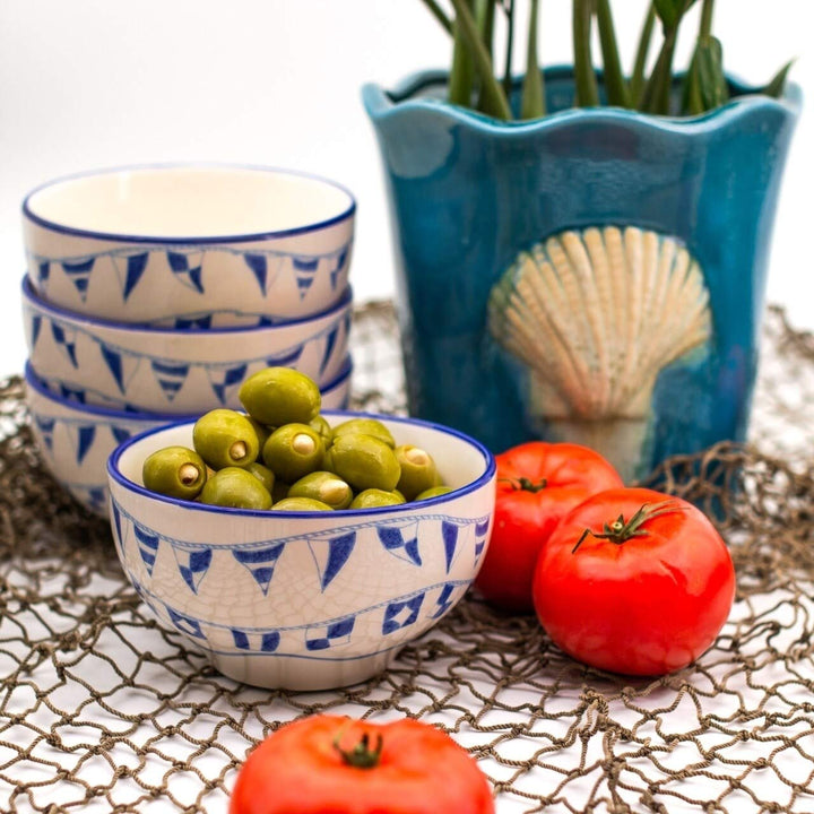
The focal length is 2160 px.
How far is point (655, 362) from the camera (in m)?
0.856
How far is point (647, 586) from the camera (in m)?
0.719
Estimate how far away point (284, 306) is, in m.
0.819
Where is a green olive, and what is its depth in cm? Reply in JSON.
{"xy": [280, 397], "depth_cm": 73.6}
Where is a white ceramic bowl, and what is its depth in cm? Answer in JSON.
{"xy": [304, 565], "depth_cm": 68.8}
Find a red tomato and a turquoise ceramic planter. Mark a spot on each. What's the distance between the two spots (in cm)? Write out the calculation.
Red tomato: pixel (358, 771), depth ≈ 60.9 cm
Turquoise ceramic planter: pixel (583, 265), depth ≈ 84.1 cm
Offset across the image ≈ 17.9 cm
Depth offset = 84.1 − 60.9 = 23.2 cm
Distance = √(offset across the image² + depth offset²) = √(17.9² + 23.2²) = 29.3 cm
